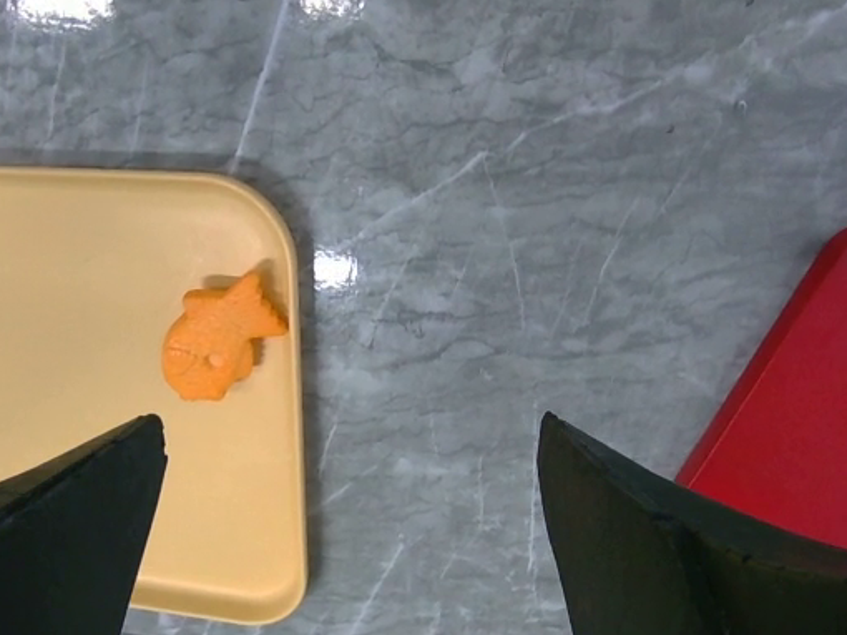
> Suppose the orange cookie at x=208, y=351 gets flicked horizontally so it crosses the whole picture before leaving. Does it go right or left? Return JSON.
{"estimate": "right"}
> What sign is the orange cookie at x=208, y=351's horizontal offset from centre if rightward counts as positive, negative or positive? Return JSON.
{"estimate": "negative"}
